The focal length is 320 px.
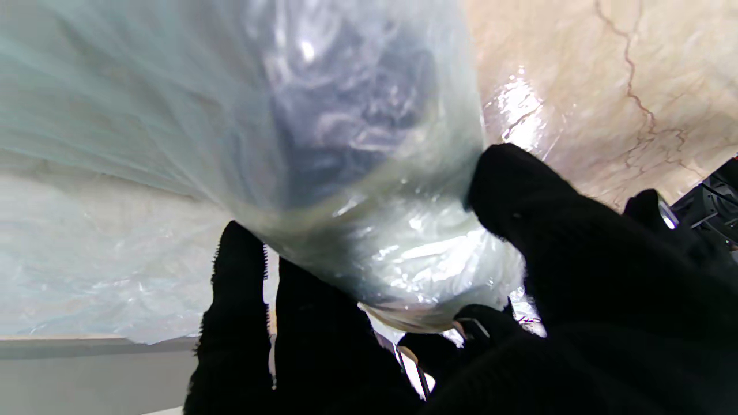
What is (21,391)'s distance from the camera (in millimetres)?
261

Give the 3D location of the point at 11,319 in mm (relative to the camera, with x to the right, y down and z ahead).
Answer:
(-270, 85, 233)

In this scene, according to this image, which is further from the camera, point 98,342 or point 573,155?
point 98,342

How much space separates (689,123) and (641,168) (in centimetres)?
6.8

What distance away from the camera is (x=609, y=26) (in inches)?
5.24

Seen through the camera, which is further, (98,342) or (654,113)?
(98,342)

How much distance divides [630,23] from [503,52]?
0.195 feet

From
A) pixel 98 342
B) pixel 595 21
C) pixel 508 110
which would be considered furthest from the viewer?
pixel 98 342

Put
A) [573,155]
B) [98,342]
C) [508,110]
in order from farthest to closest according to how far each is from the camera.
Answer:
[98,342], [573,155], [508,110]

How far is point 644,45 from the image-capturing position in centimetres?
14.9

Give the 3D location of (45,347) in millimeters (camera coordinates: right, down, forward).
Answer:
(-300, 131, 288)

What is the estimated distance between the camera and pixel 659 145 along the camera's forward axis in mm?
261

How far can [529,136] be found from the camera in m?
0.20

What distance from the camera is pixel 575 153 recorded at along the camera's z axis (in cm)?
23.1

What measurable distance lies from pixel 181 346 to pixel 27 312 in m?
0.20

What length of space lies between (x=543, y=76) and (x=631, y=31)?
0.04m

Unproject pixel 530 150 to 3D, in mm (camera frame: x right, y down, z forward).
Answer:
(109, -38, 210)

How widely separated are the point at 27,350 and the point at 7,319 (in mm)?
70

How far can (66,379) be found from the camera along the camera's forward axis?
29.1 cm

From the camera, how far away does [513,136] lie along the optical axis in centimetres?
19.1

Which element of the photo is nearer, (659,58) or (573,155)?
(659,58)

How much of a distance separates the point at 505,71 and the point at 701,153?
0.32 meters

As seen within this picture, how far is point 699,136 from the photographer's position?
0.879 feet
